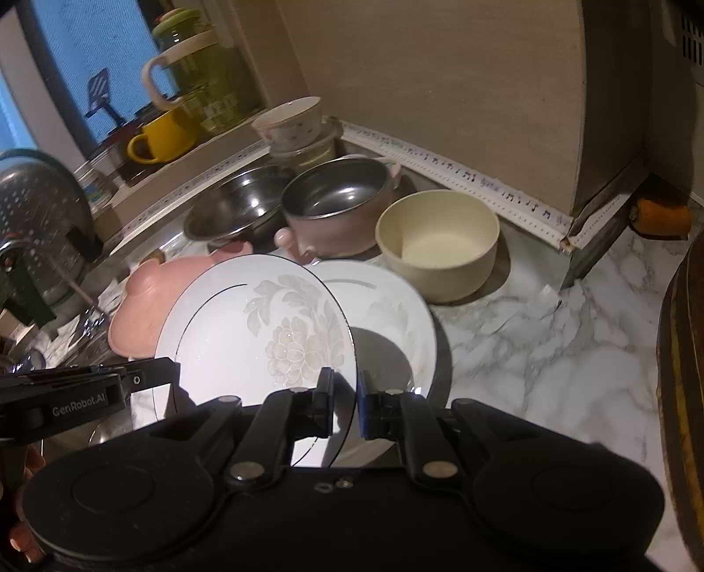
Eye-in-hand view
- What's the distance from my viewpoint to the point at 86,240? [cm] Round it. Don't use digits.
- Forty centimetres
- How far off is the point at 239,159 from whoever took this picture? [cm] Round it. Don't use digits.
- Fifty-one centimetres
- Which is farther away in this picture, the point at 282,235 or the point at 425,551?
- The point at 282,235
